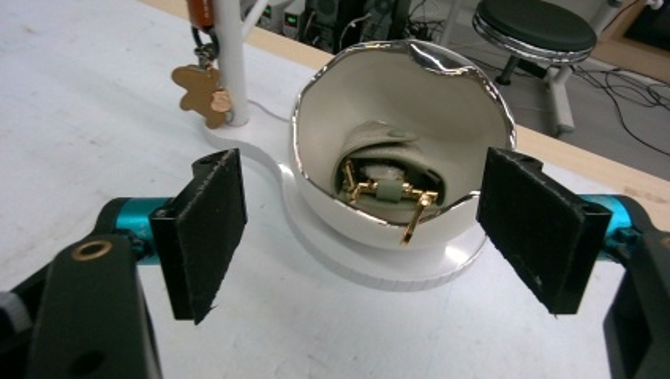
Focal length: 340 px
So how far is the white post at pixel <229, 48> from the gingerbread charm at pixel <201, 95>?
4.6 centimeters

farther from camera: the spot at pixel <610, 153> than the gingerbread charm at pixel <201, 95>?
Yes

I need the depth offset of the white post at pixel <229, 48> relative to the spot at pixel <460, 73>, please.
4.5 centimeters

How far are the white bowl at pixel <403, 101> and the spot at pixel <108, 112> from each other?
25.7 centimeters

Range to the spot at pixel <222, 326>?
19.8 centimeters

